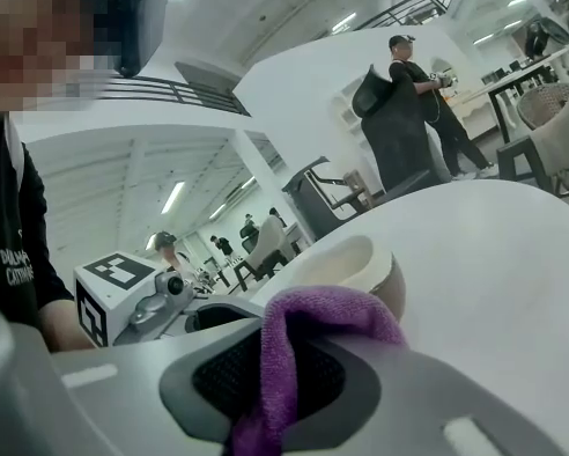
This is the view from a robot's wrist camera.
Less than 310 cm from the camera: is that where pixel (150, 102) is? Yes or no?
yes
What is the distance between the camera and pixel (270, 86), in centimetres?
around 275.8 cm
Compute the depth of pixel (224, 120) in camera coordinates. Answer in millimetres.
around 2483 mm
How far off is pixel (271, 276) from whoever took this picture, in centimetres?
around 86.6 cm
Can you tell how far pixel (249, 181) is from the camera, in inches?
around 176.1 in
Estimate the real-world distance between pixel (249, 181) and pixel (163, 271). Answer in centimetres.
around 457.6 cm
